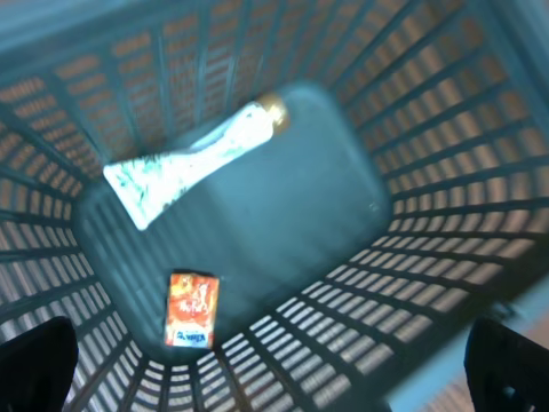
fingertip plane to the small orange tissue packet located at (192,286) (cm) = 24.9
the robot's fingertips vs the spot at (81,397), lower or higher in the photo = higher
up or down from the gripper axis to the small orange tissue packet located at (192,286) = down
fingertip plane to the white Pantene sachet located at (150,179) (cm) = 29.3
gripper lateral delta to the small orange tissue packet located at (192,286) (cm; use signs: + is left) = 7.7
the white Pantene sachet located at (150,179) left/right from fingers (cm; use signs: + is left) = 12.0
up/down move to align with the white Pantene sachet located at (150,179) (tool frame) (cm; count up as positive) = -7.3
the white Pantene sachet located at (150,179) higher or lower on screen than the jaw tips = higher
